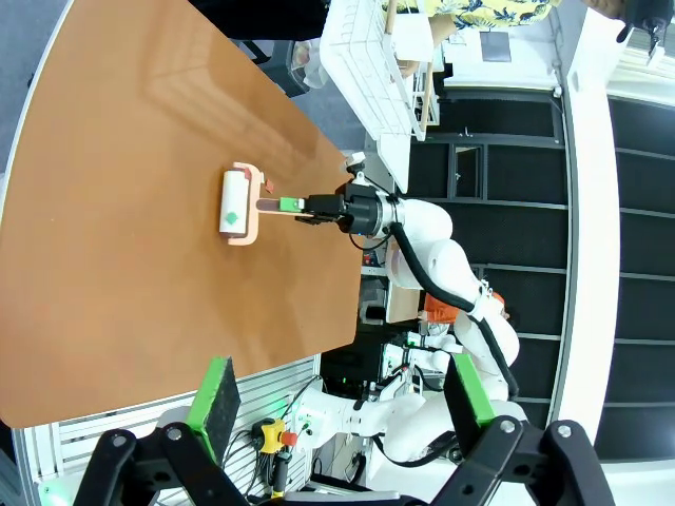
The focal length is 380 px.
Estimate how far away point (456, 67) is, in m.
3.374
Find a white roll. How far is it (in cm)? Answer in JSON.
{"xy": [235, 183], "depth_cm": 59.2}
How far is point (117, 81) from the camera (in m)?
0.371
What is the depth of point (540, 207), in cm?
309.9
